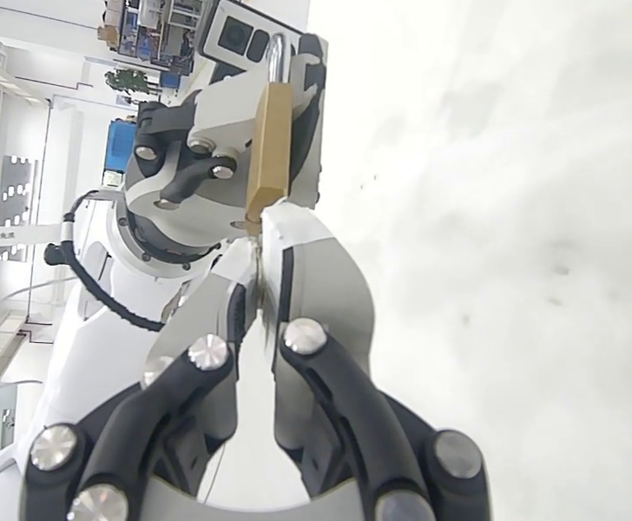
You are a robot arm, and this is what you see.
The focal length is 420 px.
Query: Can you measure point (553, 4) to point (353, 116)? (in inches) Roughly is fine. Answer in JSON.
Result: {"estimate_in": 8}
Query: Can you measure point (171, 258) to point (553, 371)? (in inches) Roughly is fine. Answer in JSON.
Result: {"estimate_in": 8}
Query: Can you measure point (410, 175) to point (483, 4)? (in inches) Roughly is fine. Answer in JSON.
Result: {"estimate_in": 5}
